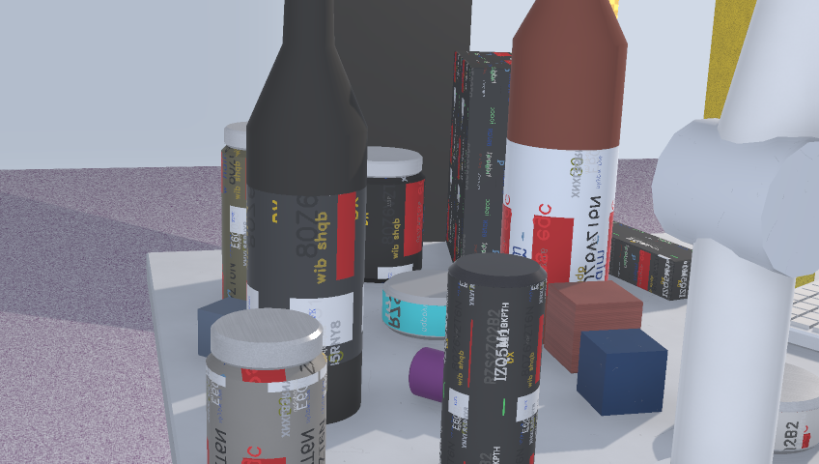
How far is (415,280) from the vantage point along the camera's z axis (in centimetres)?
88.2

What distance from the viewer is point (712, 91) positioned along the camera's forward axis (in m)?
5.485

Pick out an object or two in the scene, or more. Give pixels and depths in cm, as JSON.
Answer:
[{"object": "block", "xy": [585, 314], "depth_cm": 78.1}, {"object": "cube", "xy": [621, 371], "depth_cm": 71.4}]

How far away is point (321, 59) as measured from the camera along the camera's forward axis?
65.0 centimetres

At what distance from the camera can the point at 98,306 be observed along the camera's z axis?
3063 millimetres

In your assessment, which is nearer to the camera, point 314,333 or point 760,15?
point 760,15

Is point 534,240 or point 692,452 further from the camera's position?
point 534,240

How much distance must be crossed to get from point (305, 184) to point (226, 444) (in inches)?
6.48

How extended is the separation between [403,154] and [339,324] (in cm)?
35.0

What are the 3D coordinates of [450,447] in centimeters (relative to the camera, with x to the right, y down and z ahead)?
(2.2, 11.7, 58.9)

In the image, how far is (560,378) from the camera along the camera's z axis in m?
0.781

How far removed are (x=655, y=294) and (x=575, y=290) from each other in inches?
7.99

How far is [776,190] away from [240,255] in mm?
499

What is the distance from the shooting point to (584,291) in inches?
31.85

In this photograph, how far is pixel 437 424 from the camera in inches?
27.44

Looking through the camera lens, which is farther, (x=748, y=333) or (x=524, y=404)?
(x=524, y=404)

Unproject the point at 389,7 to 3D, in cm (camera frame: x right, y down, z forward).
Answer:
(-4.8, -53.9, 259.4)

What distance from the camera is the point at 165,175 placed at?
4842mm
